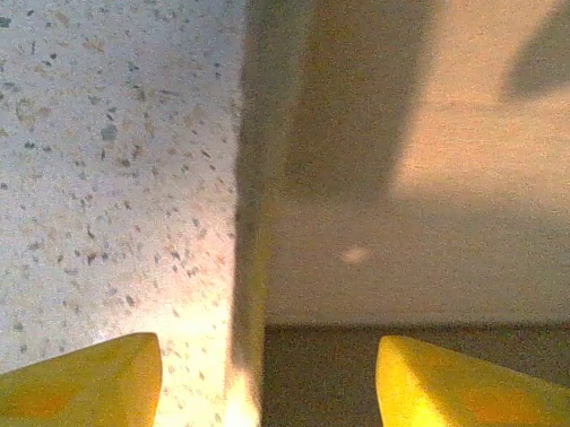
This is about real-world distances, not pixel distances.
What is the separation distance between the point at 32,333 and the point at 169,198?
62 mm

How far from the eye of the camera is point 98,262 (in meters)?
0.136

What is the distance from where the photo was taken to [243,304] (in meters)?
0.152

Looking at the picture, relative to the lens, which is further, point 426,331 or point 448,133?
point 426,331

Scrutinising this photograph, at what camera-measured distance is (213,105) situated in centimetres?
13.1

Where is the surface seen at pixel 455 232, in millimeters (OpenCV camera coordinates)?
(60, 6, 159)

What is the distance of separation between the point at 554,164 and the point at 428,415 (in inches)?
4.94

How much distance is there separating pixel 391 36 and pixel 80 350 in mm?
119

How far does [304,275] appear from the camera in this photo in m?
0.153

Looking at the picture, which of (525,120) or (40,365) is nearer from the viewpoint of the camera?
(40,365)

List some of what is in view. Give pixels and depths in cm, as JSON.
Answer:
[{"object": "thin wall", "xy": [260, 153], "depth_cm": 13.8}]

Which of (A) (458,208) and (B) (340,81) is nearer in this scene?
(B) (340,81)

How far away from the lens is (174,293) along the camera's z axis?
5.69 inches

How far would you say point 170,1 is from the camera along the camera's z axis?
0.393 feet

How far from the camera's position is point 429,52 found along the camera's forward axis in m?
0.137

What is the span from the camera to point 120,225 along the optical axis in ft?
0.440

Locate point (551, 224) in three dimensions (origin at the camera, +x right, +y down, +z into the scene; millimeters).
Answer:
(98, 4, 166)

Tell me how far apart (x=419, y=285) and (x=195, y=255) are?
8.1cm
